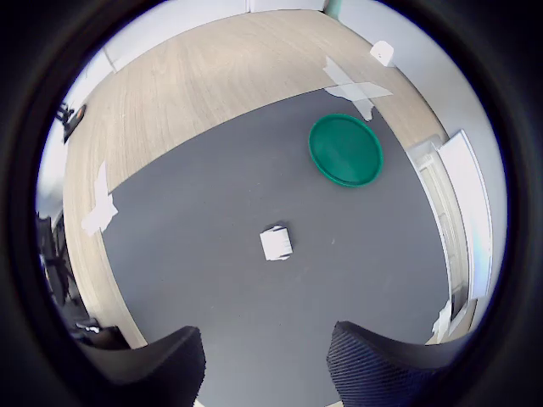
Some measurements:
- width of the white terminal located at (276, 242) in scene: 3 cm
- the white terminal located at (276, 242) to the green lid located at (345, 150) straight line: 12 cm
